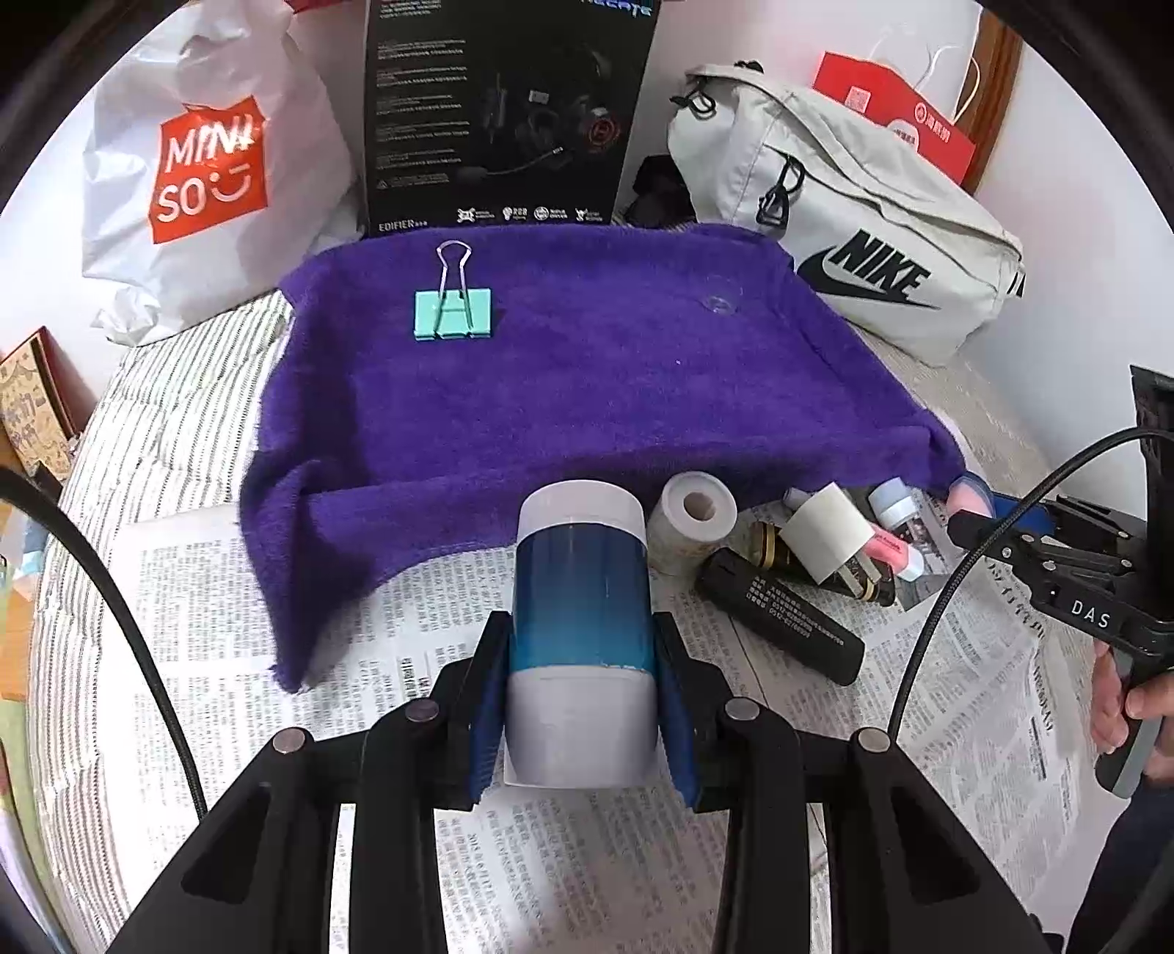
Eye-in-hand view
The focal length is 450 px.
what is distance between the towel at (588, 382) and the blue bottle at (580, 632)
Answer in m. Number only. 0.154
Is the blue bottle small enough across to fit a 0.02 m opening? No
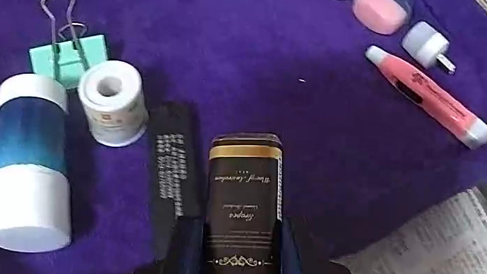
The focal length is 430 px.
what is distance between the pink pen at (427, 93) and the small white cap at (427, 42)
Answer in m. Number only. 0.034
